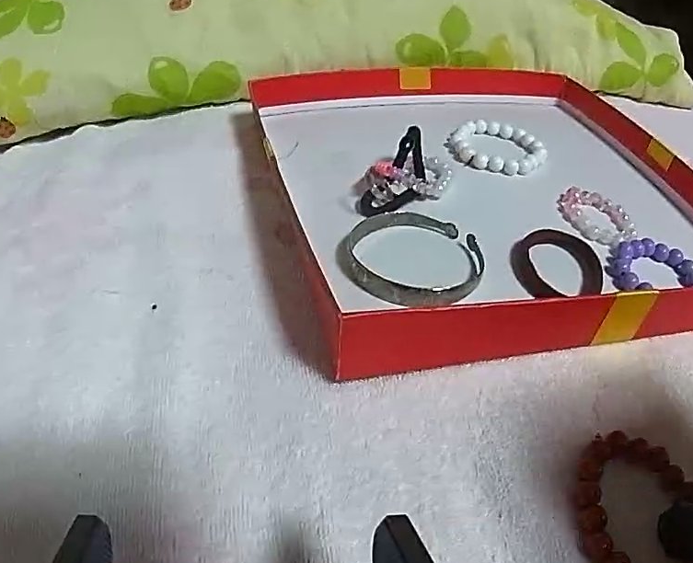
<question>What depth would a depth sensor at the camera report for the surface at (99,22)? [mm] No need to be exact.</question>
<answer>393</answer>
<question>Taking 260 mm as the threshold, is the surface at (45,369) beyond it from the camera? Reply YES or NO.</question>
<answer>NO</answer>
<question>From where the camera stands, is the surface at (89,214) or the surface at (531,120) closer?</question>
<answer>surface at (89,214)</answer>
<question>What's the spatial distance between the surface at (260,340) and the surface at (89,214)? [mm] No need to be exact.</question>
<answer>152</answer>
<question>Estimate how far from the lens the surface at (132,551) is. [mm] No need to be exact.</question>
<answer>151</answer>
